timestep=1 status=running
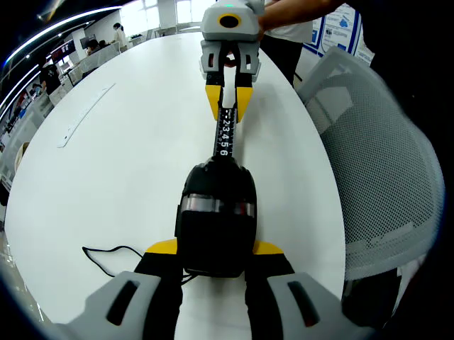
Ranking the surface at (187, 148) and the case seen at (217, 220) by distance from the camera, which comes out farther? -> As for the surface at (187, 148) and the case seen at (217, 220), the farther away is the surface at (187, 148).
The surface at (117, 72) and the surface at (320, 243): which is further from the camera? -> Ranking the surface at (117, 72) and the surface at (320, 243) by depth, the farther comes out as the surface at (117, 72).
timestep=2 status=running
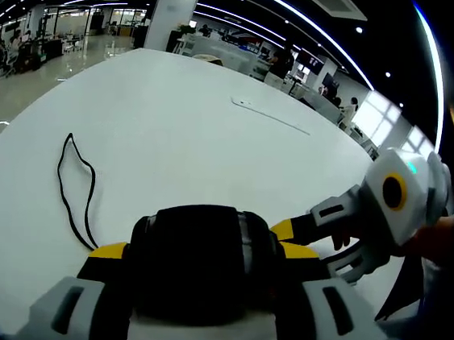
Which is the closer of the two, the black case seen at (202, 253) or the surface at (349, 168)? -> Of the black case seen at (202, 253) and the surface at (349, 168), the lower depth value goes to the black case seen at (202, 253).
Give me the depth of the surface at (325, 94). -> The surface at (325, 94) has a depth from the camera of 282.9 cm.
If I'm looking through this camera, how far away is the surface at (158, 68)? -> The estimated depth of the surface at (158, 68) from the camera is 45.7 cm.
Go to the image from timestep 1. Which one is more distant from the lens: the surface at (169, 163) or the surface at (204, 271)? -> Comparing how far the surface at (169, 163) and the surface at (204, 271) are from the camera, the farther is the surface at (169, 163).
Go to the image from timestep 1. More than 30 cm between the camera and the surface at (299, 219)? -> No
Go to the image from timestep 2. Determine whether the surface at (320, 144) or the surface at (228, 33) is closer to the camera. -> Between the surface at (320, 144) and the surface at (228, 33), the one closer to the camera is the surface at (320, 144).
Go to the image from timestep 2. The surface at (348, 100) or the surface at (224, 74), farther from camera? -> Between the surface at (348, 100) and the surface at (224, 74), the object deeper in the scene is the surface at (348, 100).
